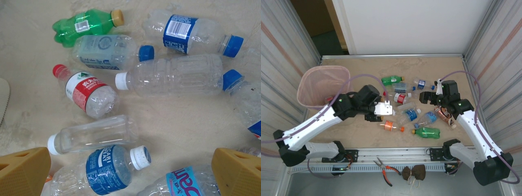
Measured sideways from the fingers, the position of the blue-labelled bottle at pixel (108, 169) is 1.3 inches to the left.
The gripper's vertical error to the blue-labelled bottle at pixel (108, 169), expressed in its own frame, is 4.6 inches down.
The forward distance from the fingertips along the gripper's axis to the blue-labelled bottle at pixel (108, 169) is 3.3 inches.
